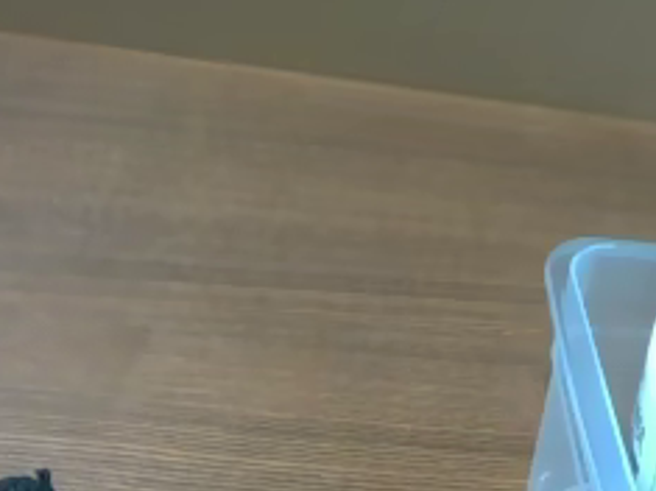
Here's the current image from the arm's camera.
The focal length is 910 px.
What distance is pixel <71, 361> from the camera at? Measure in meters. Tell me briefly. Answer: Roughly 0.372m from the viewpoint.
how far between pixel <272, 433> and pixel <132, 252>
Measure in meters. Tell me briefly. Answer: They're about 0.129m apart.
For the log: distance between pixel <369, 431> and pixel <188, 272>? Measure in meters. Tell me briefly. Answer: approx 0.123m
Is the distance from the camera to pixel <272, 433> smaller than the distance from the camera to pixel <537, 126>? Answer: Yes.
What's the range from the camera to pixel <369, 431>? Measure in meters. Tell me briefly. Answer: About 0.350m from the camera.
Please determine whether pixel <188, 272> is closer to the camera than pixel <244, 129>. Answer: Yes.
